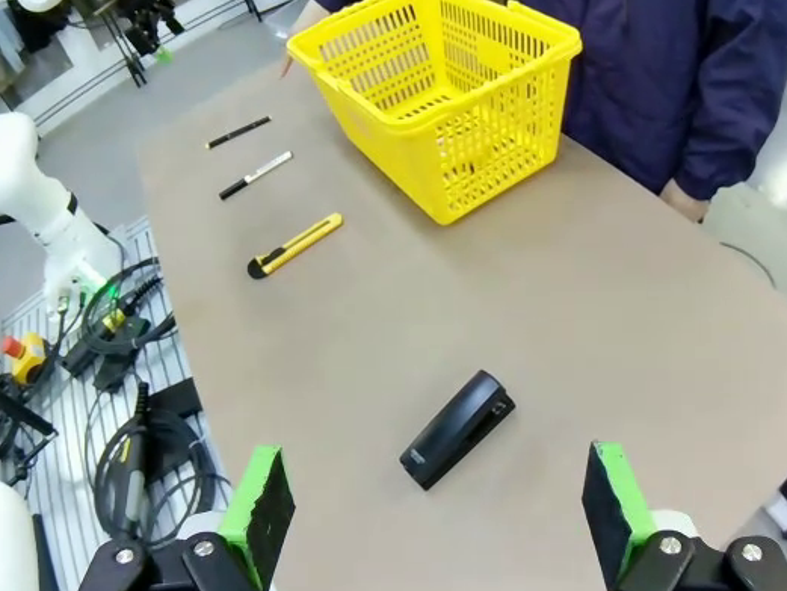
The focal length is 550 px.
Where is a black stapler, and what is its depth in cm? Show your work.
Location: (458, 428)
Edges: (410, 476), (500, 386)
Size in pixels = √((500 - 410)² + (476 - 386)²) = 127 px
Actual size ≈ 11.3 cm
Depth = focal length × actual size / size in pixels = 550 × 11.3 / 127 = 48.9 cm
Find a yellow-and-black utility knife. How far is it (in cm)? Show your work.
Location: (295, 247)
Edges: (250, 273), (343, 220)
Size in pixels = √((343 - 250)² + (273 - 220)²) = 107 px
Actual size ≈ 14.4 cm
Depth = focal length × actual size / size in pixels = 550 × 14.4 / 107 = 74.0 cm
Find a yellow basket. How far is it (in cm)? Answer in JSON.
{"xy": [444, 82], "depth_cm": 85.9}
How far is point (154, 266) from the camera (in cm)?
98.4
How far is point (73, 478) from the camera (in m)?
0.730
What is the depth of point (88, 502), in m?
0.697
